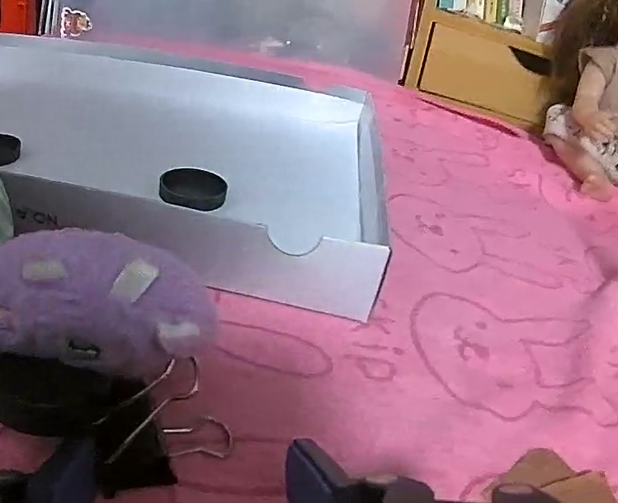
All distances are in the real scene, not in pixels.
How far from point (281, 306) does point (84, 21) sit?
40.5 centimetres

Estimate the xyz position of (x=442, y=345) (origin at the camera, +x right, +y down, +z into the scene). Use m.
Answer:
(0.056, 0.038, 0.249)

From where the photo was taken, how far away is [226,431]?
0.18m

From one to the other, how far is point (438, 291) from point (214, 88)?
8.98 inches

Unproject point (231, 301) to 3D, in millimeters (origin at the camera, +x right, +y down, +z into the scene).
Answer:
(-30, 20, 238)

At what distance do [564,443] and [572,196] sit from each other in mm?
275

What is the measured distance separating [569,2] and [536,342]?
41.5 centimetres

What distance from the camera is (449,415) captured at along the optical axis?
21.4 cm

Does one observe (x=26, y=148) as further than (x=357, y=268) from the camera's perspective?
Yes

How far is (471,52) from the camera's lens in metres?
0.57

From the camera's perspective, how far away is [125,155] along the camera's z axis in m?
0.33

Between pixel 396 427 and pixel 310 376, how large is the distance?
35 mm

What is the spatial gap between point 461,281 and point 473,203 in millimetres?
107

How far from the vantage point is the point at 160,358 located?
0.15 m

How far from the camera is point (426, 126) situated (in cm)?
50.3

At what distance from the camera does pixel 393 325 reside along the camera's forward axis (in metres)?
0.25

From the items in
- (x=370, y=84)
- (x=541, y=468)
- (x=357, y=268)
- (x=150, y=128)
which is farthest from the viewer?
(x=370, y=84)

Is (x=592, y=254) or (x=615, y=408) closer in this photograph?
(x=615, y=408)

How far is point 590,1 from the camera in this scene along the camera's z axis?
0.50 meters

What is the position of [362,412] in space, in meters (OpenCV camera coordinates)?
(0.019, 0.054, 0.205)

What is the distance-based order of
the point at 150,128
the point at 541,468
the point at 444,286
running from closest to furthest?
1. the point at 541,468
2. the point at 444,286
3. the point at 150,128

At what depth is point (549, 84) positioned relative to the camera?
57.2 centimetres
